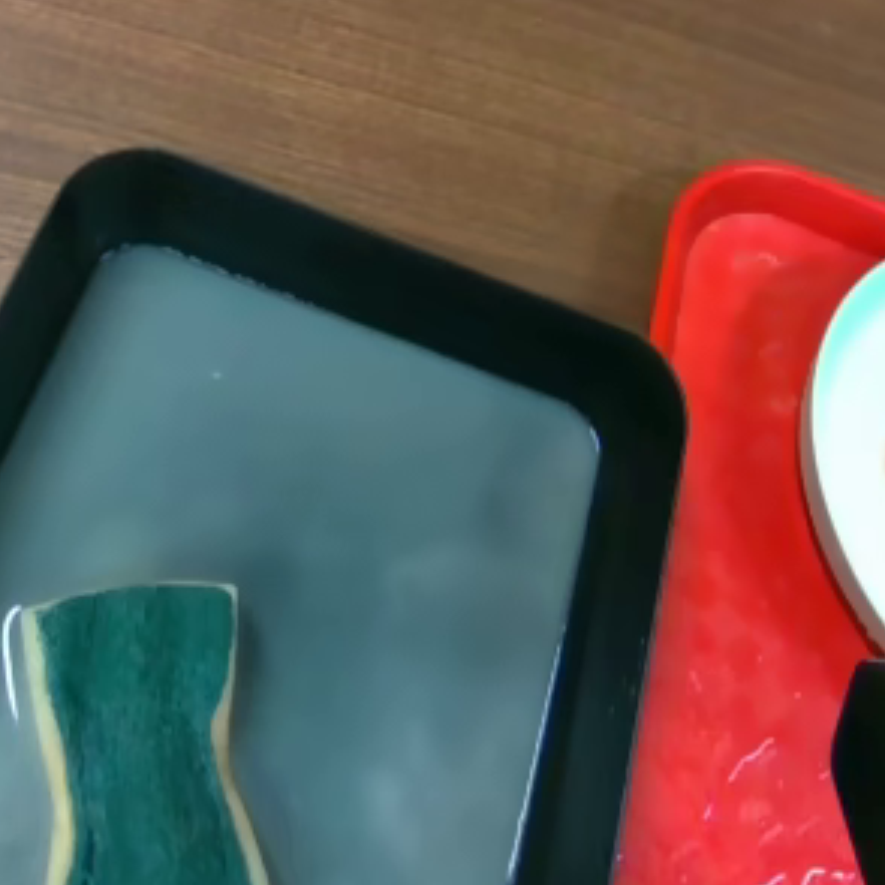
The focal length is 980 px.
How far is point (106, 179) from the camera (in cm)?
27.4
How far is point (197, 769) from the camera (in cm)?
23.0
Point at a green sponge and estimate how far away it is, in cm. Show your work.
Pixel: (130, 645)
Edge pixels: (46, 761), (227, 747)
Size in the image = √((227 - 46)² + (761 - 747)²) = 182 px
Real size ≈ 4.2 cm
Depth = focal length · real size / size in the image = 980 · 4.2 / 182 = 22.6 cm
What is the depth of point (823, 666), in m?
0.300
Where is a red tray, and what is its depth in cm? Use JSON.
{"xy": [732, 826], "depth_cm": 27.6}
